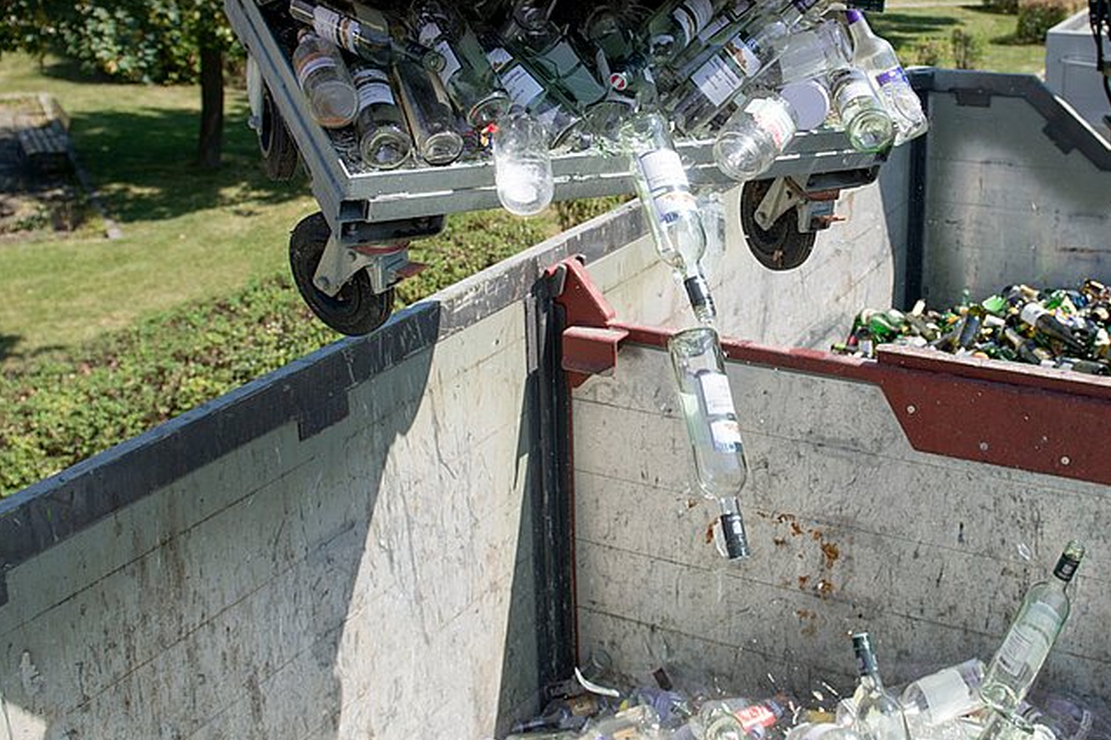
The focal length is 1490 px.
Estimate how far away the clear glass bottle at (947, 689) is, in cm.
430.5
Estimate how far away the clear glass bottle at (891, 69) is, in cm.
394.9
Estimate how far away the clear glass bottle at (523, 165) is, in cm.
320.9
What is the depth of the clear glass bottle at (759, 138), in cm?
358.8
